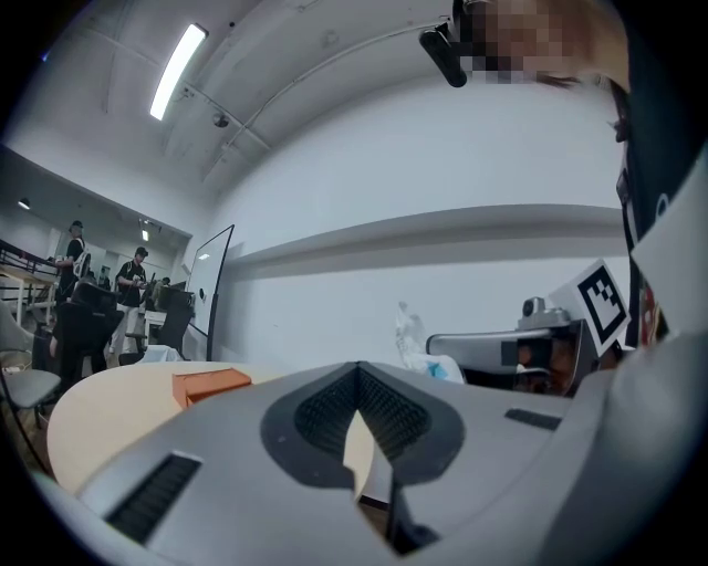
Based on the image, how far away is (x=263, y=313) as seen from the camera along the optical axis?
1147 mm

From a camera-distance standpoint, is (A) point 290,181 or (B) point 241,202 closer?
(A) point 290,181

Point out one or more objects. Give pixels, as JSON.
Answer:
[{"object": "box", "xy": [209, 385]}]

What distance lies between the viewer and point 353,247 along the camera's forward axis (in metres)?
0.91

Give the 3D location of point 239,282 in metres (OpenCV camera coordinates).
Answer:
(-1.142, 0.002, 1.450)

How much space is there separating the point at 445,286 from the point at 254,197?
5.930 ft

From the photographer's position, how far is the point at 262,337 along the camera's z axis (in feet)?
3.58

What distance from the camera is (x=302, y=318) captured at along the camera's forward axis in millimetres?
956

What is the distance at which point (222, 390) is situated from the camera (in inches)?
15.57

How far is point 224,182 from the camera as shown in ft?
7.33

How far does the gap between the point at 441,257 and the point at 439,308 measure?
227 mm

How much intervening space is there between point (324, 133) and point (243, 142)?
1386 mm

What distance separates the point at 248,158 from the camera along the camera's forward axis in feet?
5.96

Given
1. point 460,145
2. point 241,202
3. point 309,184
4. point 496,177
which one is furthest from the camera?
point 241,202

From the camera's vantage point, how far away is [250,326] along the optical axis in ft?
3.92

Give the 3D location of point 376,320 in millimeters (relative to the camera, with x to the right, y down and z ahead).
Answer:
(96, 174, 752)

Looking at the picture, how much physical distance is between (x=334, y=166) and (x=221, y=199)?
2.65 metres

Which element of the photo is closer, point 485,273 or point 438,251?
point 485,273
